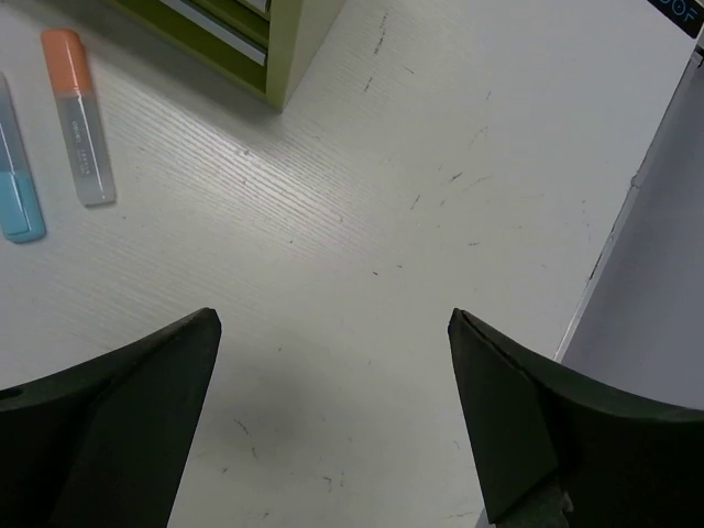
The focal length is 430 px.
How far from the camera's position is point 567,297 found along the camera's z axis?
401 millimetres

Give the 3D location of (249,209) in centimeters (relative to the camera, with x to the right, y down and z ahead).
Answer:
(-8.0, -4.7, 33.5)

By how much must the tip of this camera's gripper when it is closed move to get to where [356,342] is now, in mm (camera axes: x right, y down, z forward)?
(10, 43, 208)

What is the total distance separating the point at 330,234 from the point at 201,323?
224 mm

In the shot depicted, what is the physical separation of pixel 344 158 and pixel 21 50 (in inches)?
9.42

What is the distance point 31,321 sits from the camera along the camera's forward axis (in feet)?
1.00

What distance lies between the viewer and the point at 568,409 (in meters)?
0.07

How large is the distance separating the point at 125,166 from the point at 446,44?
0.915 feet

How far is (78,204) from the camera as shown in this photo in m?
0.31

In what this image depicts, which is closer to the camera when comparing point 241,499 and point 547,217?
point 241,499

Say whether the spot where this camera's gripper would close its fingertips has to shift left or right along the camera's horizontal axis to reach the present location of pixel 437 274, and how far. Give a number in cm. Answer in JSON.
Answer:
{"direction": "right", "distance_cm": 7.9}

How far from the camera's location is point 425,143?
1.200 feet

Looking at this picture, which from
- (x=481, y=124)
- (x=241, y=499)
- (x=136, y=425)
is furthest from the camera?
(x=481, y=124)

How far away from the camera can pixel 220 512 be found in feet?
1.11

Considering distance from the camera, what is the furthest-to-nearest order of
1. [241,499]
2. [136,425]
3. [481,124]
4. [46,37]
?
[481,124]
[241,499]
[46,37]
[136,425]

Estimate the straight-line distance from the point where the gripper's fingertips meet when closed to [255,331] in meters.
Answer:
0.20

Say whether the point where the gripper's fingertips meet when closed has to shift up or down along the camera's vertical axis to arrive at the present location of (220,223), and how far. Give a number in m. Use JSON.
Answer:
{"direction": "up", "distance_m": 0.052}

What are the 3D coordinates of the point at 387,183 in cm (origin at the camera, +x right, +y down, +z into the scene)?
(3.0, -7.3, 35.9)

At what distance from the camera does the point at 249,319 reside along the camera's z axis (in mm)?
338

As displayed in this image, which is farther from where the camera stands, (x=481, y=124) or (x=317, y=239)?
(x=481, y=124)

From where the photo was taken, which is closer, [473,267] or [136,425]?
[136,425]

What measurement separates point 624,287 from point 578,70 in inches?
8.25

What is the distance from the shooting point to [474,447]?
0.403 feet

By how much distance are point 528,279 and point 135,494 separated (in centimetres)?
36.6

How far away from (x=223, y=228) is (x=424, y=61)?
0.716ft

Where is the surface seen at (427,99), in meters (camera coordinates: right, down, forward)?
(0.064, -0.145, 0.365)

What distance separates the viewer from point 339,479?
0.36m
